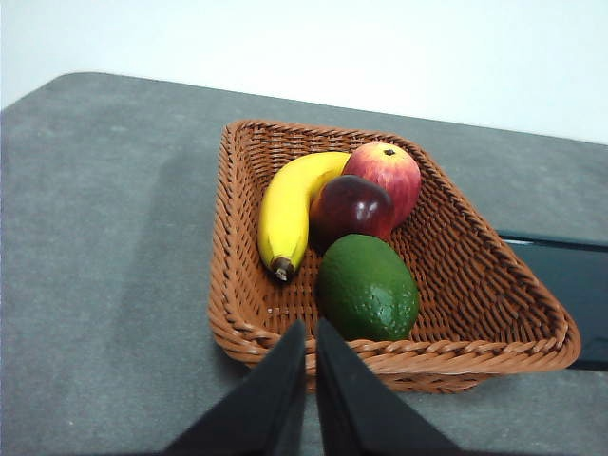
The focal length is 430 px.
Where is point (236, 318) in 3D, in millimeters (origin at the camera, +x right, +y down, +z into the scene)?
(-35, 42, 200)

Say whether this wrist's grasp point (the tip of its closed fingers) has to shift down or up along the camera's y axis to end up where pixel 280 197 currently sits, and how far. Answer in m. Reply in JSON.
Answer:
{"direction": "up", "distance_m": 0.053}

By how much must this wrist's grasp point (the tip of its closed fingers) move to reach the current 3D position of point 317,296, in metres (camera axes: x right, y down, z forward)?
(0.004, 0.017, 0.169)

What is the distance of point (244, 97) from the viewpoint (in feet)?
2.239

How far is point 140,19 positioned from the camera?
2.064ft

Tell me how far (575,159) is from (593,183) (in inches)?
3.73

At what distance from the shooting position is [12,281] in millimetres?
278

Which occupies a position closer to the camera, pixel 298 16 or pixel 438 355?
pixel 438 355

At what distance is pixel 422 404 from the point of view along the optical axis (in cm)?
25.1

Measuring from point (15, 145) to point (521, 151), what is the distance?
668 mm

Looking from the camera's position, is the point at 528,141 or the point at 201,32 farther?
the point at 528,141

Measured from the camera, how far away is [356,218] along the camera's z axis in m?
0.305

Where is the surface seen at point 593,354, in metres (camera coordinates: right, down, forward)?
(0.198, 0.089, 0.303)

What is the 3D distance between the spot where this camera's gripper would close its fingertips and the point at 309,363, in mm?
64

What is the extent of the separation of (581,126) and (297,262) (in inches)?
28.37

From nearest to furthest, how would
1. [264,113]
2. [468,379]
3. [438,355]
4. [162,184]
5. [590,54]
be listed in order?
[438,355] → [468,379] → [162,184] → [264,113] → [590,54]

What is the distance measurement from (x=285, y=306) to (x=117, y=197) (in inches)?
7.78

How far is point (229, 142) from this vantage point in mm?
364

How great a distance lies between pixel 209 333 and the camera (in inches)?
10.51

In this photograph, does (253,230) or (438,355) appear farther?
(253,230)

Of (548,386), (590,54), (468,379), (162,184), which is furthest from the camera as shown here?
(590,54)

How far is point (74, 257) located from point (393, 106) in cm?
57.3

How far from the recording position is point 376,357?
19.6 cm

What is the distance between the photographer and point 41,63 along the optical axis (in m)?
0.647

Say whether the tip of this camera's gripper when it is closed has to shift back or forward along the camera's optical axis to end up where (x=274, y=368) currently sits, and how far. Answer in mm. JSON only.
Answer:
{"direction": "back", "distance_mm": 30}

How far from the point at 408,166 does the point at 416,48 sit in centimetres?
40.5

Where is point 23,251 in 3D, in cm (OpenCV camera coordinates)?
(-20.1, 1.6, 30.3)
